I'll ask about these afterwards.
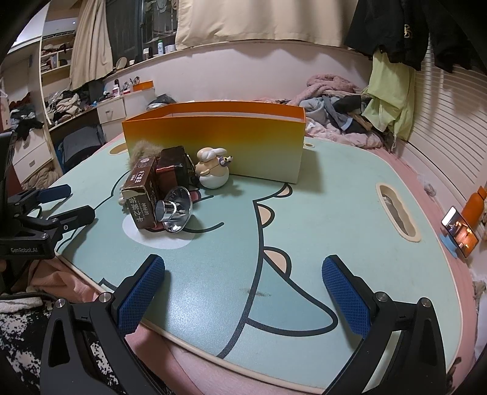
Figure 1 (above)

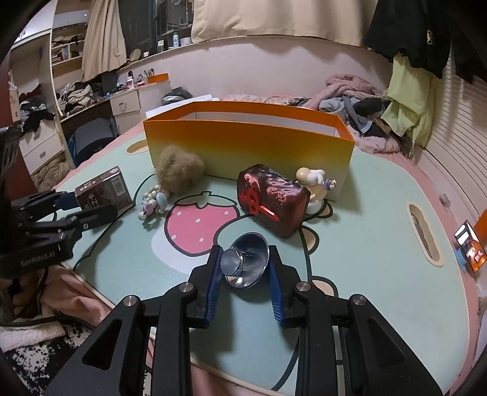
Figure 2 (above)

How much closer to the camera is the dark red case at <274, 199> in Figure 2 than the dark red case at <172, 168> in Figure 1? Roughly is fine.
3cm
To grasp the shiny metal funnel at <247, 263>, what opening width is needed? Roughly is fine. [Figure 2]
About 3cm
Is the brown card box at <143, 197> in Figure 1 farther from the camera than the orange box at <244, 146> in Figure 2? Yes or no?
No
